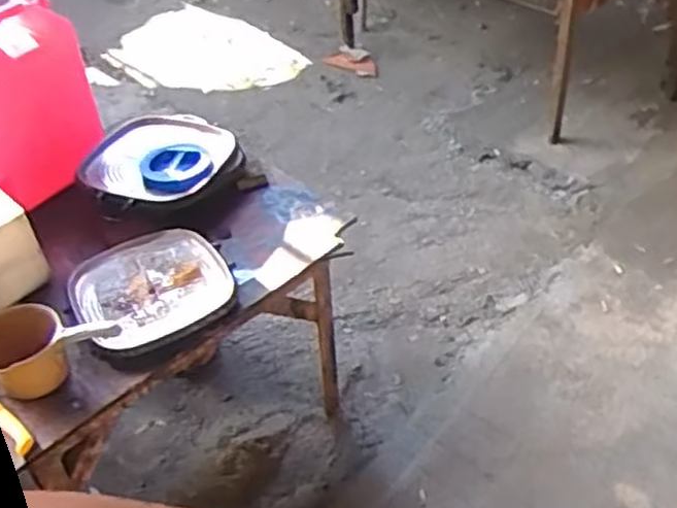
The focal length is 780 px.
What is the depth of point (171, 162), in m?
1.744
